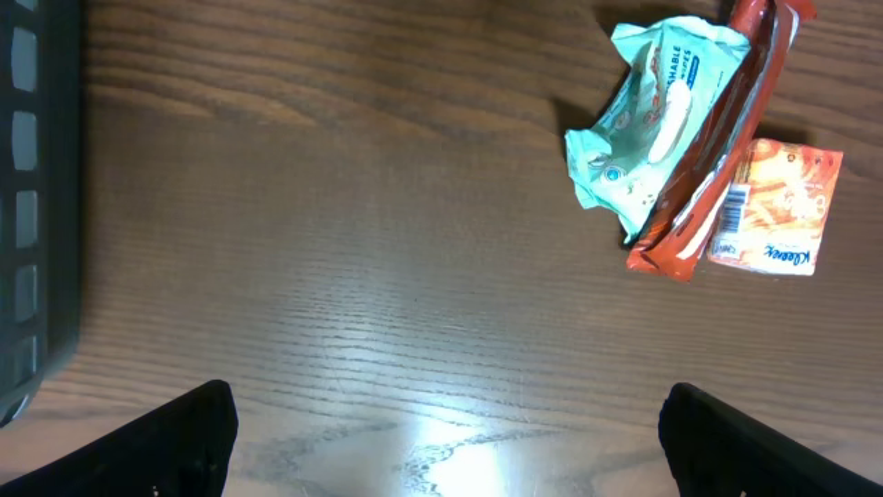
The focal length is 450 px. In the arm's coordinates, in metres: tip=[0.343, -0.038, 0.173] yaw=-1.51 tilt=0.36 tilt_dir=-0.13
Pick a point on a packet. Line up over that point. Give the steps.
Packet: pixel (777, 202)
Spot straight below the gripper: (422, 273)
Gap right in the picture ≈ 0.199 m
Gap up in the picture ≈ 0.045 m
Picture right, in the arm's axes = (cos(yaw), sin(yaw)) = (cos(-1.51), sin(-1.51)) = (0.061, -0.998)
Picture up, in the arm's axes = (-sin(yaw), cos(yaw)) = (0.998, 0.061)
Move = gap right × picture right + gap up × picture up = 0.199 × (0.061, -0.998) + 0.045 × (0.998, 0.061) = (0.057, -0.196) m
Goal = tip + move = (0.343, -0.038) + (0.057, -0.196) = (0.400, -0.234) m
Length of the move = √(0.057² + (-0.196)²) = 0.204 m
Already lined up (within 0.02 m)? 0.204 ≥ 0.02, so no
